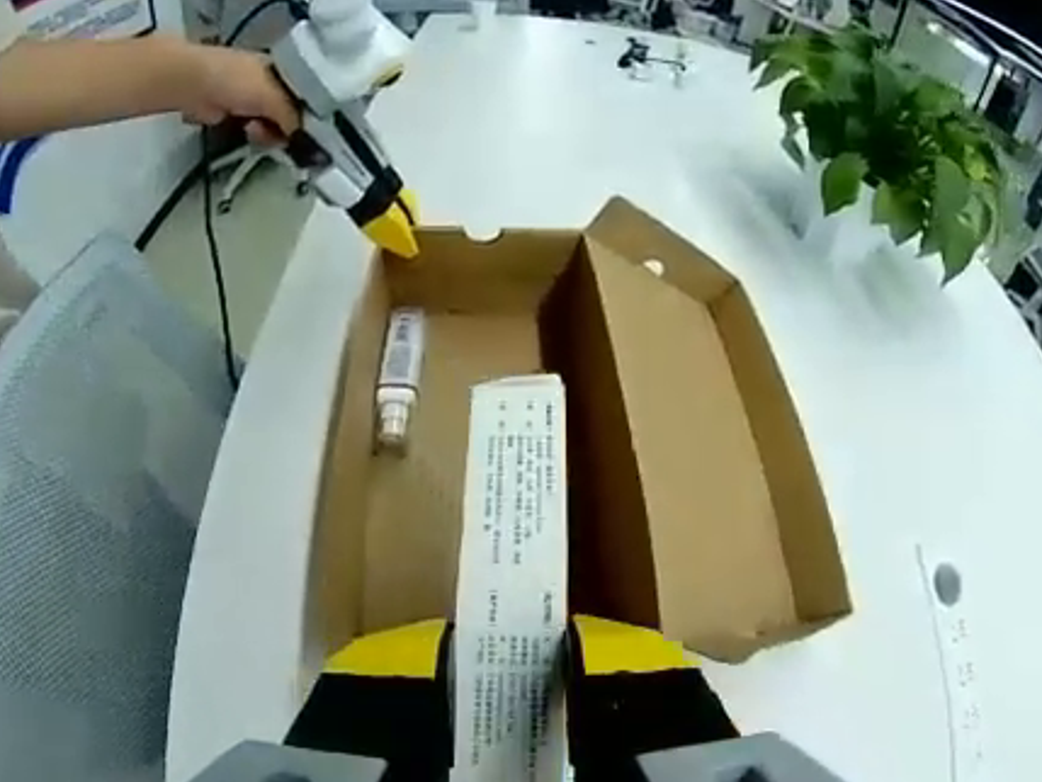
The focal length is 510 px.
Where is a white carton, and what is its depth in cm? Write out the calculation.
Pixel: (511, 603)
Edge pixels: (457, 590), (564, 591)
Span in the image = sqrt((564 - 457)^2 + (591 - 590)^2) = 107 px
Real span: about 2.6 cm
Depth = focal length * real span / span in the image = 510 * 2.6 / 107 = 12.4 cm
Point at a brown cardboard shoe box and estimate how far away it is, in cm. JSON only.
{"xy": [698, 523], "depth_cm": 26.5}
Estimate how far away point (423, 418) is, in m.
0.366
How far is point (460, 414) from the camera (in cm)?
37.2
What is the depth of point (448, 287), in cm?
40.6
